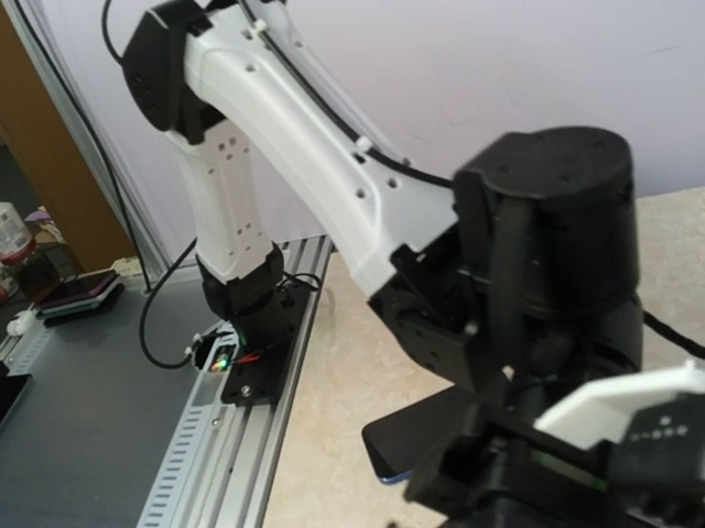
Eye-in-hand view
quick check: pixel 676,64 or pixel 131,108 closer to cam? pixel 676,64
checking depth order, pixel 251,329 or pixel 562,263 nearer the camera? pixel 562,263
What's the depth of pixel 618,109 in this frame (millimeters)? 664
What is the depth value of pixel 247,384 (millimeters)? 612
How far is pixel 641,450 from where the picture was taken (millimeters)? 121
Report the point-to-point distance between pixel 618,109 and pixel 131,108. Use millimeters. 657
